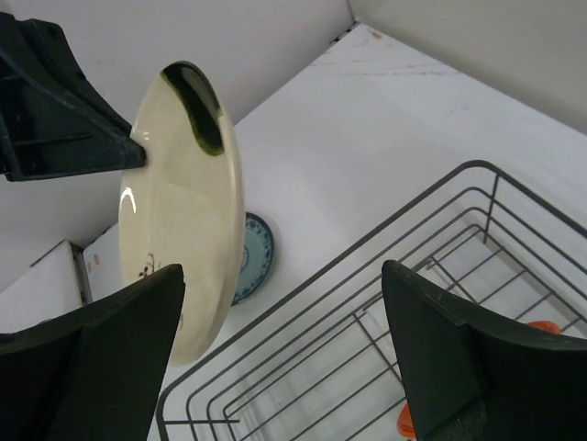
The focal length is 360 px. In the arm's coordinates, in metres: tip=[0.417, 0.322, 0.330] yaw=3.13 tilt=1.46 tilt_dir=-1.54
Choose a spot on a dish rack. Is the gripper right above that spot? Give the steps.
Dish rack: pixel (308, 372)
Spot straight below the gripper: (391, 384)
Gap right in the picture ≈ -0.093 m
Gap up in the picture ≈ 0.020 m
Picture right, in the arm's axes = (cos(yaw), sin(yaw)) = (cos(3.13), sin(3.13)) = (-1.000, 0.012)
Picture up, in the arm's axes = (-sin(yaw), cos(yaw)) = (-0.012, -1.000)
Move = gap right × picture right + gap up × picture up = -0.093 × (-1.000, 0.012) + 0.020 × (-0.012, -1.000) = (0.093, -0.021) m
Target = tip + move = (0.417, 0.322) + (0.093, -0.021) = (0.510, 0.301) m
Length of the move = √(0.093² + (-0.021)²) = 0.095 m
Lined up (within 0.02 m)? 0.095 ≥ 0.02, so no
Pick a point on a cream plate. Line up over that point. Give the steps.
Cream plate: pixel (182, 207)
Spot straight below the gripper: (391, 384)
Gap right in the picture ≈ -0.063 m
Gap up in the picture ≈ 0.052 m
Picture right, in the arm's axes = (cos(yaw), sin(yaw)) = (cos(3.13), sin(3.13)) = (-1.000, 0.012)
Picture up, in the arm's axes = (-sin(yaw), cos(yaw)) = (-0.012, -1.000)
Move = gap right × picture right + gap up × picture up = -0.063 × (-1.000, 0.012) + 0.052 × (-0.012, -1.000) = (0.062, -0.053) m
Target = tip + move = (0.417, 0.322) + (0.062, -0.053) = (0.479, 0.269) m
Length of the move = √(0.062² + (-0.053)²) = 0.082 m
Lined up already (within 0.02 m)? 0.082 ≥ 0.02, so no
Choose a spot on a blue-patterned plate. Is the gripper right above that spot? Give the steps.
Blue-patterned plate: pixel (260, 245)
Spot straight below the gripper: (391, 384)
Gap right in the picture ≈ -0.159 m
Gap up in the picture ≈ 0.196 m
Picture right, in the arm's axes = (cos(yaw), sin(yaw)) = (cos(3.13), sin(3.13)) = (-1.000, 0.012)
Picture up, in the arm's axes = (-sin(yaw), cos(yaw)) = (-0.012, -1.000)
Move = gap right × picture right + gap up × picture up = -0.159 × (-1.000, 0.012) + 0.196 × (-0.012, -1.000) = (0.157, -0.198) m
Target = tip + move = (0.417, 0.322) + (0.157, -0.198) = (0.574, 0.124) m
Length of the move = √(0.157² + (-0.198)²) = 0.253 m
Lined up (within 0.02 m)? 0.253 ≥ 0.02, so no
